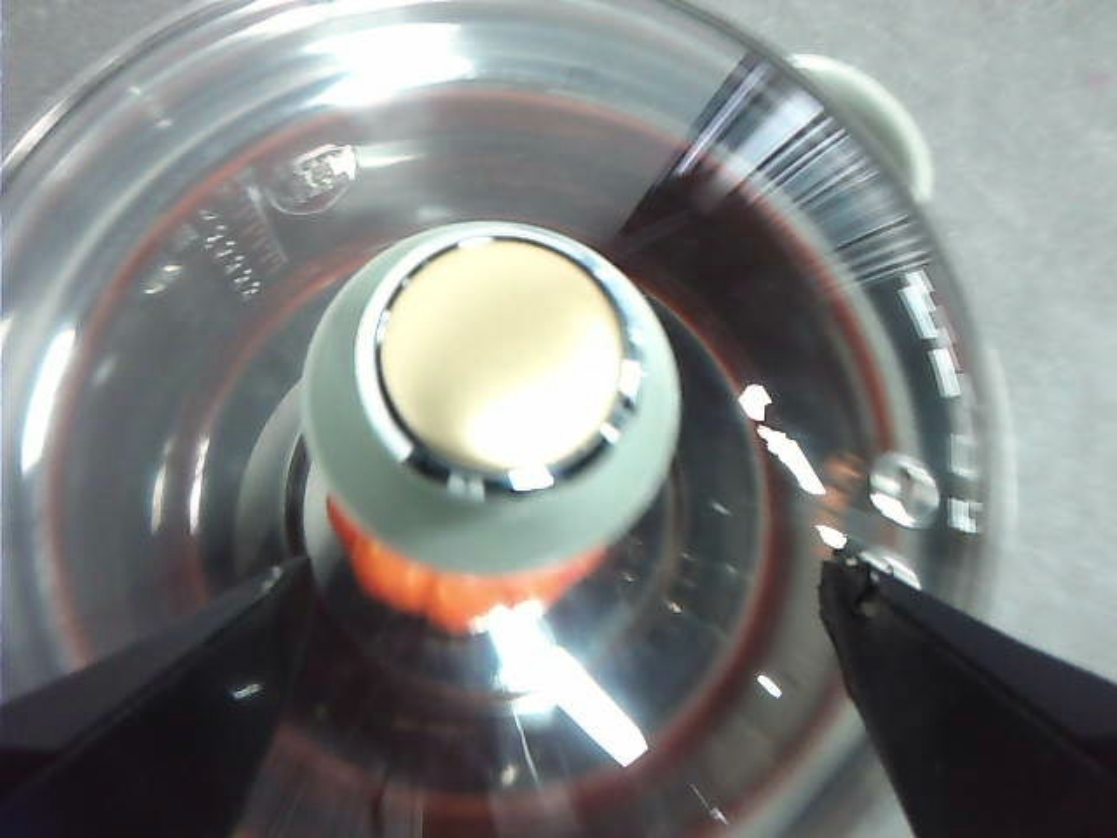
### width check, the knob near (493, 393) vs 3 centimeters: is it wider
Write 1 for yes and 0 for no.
1

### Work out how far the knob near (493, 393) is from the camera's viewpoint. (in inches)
About 5.2 inches.

